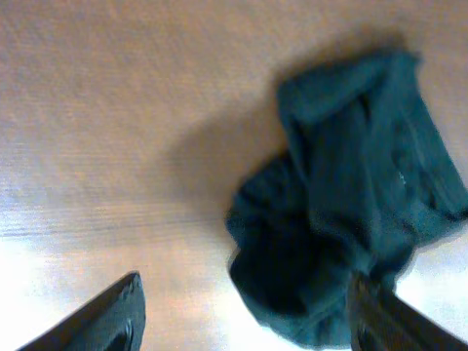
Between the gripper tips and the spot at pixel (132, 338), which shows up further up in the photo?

The gripper tips are further up in the photo.

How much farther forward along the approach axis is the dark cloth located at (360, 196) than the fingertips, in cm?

9.7 cm in the pointing direction.

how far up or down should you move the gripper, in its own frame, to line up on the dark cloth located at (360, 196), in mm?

Move the gripper 24 mm down.

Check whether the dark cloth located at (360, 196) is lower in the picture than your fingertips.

No.

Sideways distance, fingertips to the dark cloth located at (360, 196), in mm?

It's 69 mm right.

